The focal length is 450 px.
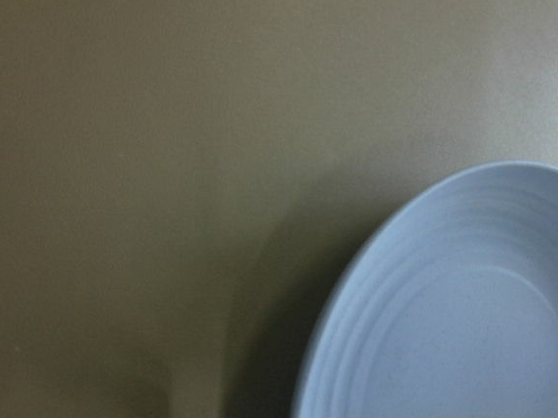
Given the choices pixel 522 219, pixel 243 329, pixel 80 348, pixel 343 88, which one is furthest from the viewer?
pixel 522 219

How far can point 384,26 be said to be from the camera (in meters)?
0.208

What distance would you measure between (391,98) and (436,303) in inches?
3.74

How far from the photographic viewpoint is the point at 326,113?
192mm

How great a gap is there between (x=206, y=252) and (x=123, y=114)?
2.25 inches

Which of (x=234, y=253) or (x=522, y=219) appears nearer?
(x=234, y=253)

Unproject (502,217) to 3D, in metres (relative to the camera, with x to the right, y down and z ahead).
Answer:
(0.105, 0.004, 0.213)

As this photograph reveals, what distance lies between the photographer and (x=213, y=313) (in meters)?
0.166

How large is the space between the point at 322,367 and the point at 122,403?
0.230 feet

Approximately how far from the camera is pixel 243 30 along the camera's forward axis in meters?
0.179

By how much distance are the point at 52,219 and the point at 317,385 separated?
0.352ft

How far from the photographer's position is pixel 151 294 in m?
0.158

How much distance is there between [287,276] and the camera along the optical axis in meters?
0.179

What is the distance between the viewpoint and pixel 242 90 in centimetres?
17.7

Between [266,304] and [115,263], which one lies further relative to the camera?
[266,304]

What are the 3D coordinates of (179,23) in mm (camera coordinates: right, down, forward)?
(-37, -69, 169)

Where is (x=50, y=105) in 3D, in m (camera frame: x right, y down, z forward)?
(-0.076, -0.034, 0.150)

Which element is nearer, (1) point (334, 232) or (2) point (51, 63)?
(2) point (51, 63)

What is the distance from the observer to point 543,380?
23.0cm

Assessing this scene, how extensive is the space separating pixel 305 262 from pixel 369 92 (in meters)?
0.081

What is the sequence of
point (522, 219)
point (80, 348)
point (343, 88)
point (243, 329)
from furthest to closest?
point (522, 219)
point (343, 88)
point (243, 329)
point (80, 348)

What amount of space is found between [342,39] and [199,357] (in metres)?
0.144

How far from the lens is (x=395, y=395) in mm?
193
